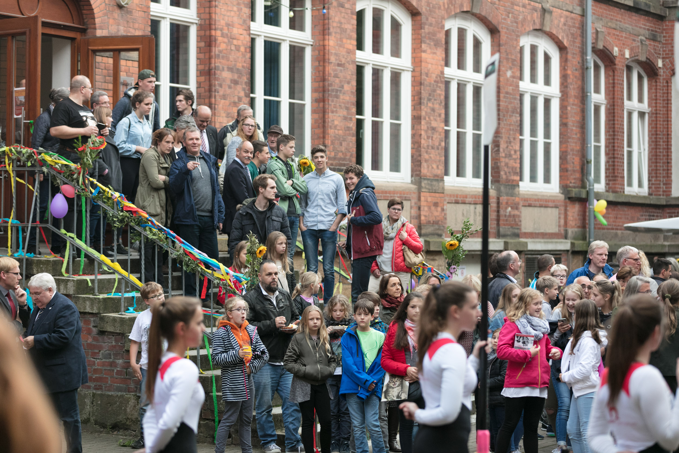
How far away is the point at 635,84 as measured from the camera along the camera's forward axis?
44219mm

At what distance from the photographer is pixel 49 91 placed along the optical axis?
24906 millimetres

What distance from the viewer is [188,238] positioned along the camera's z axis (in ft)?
63.4

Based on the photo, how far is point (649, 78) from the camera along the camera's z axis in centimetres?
4516

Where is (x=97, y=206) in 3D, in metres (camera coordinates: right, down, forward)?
(-2.79, -0.23, 19.16)

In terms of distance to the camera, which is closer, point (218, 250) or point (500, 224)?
point (218, 250)

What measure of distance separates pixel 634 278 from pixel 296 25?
15.3 meters

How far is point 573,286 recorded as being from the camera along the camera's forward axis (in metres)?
16.7

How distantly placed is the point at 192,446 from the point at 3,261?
7033 mm

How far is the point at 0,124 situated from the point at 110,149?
2985mm

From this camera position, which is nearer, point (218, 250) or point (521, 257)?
point (218, 250)

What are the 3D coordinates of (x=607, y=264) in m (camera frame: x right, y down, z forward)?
(3.59, 0.50, 22.31)

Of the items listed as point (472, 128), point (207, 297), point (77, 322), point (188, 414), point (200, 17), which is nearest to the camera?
point (188, 414)

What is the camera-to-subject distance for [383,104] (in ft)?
106

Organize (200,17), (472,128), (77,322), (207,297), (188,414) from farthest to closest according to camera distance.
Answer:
1. (472,128)
2. (200,17)
3. (207,297)
4. (77,322)
5. (188,414)

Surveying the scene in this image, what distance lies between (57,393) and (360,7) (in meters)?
17.9

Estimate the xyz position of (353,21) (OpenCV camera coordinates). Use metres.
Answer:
(0.26, -3.73, 30.22)

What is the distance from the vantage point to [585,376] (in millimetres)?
13695

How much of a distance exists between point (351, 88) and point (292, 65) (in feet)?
4.58

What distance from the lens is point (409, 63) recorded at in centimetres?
3272

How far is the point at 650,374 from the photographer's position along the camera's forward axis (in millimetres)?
7590

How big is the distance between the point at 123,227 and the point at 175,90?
650 centimetres

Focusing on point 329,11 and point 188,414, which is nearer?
point 188,414
